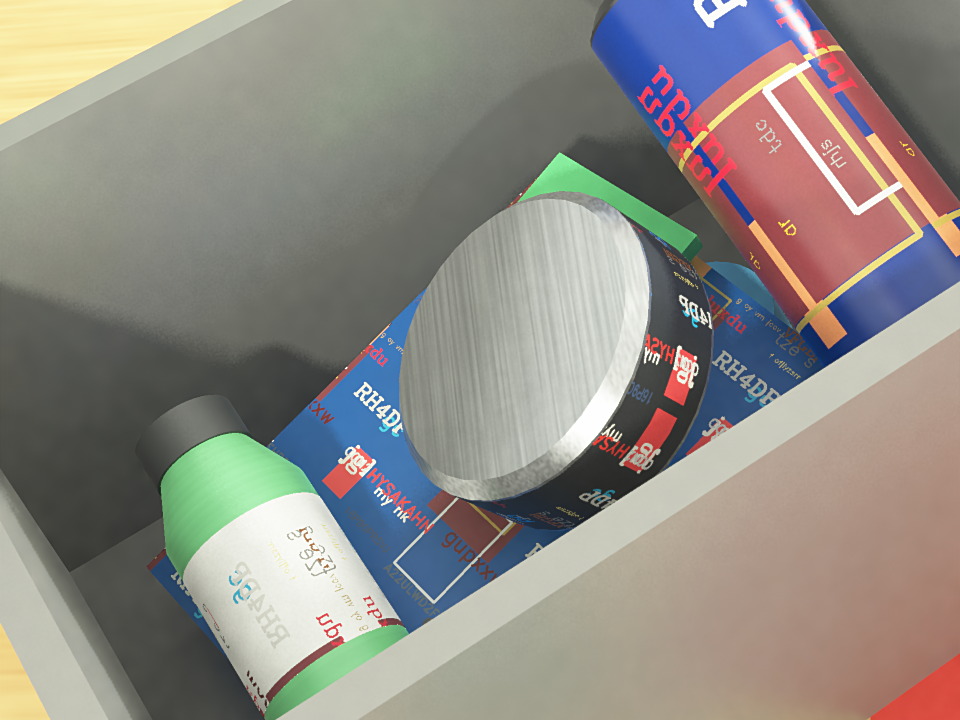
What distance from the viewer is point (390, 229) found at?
0.511m

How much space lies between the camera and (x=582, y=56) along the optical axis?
1.671ft

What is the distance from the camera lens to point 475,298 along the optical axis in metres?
0.427

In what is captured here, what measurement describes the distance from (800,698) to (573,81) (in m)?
0.206

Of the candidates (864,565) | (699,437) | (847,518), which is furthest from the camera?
(699,437)

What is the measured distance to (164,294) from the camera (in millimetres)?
475

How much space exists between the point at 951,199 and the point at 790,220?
42 millimetres

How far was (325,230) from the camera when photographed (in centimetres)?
49.5

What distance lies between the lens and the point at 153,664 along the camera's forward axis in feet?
1.659

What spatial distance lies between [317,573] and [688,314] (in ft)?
0.377

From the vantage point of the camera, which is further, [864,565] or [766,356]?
[766,356]

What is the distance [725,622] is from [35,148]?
0.211 meters

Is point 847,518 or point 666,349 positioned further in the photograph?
point 666,349

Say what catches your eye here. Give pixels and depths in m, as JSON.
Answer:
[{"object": "can", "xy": [555, 361], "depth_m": 0.398}]

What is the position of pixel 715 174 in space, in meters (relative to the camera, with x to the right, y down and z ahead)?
(0.061, -0.048, 0.420)

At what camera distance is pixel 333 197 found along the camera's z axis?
48.8cm

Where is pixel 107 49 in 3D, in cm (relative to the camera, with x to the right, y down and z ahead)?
(-16.1, -13.4, 69.8)

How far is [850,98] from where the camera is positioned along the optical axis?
412 mm
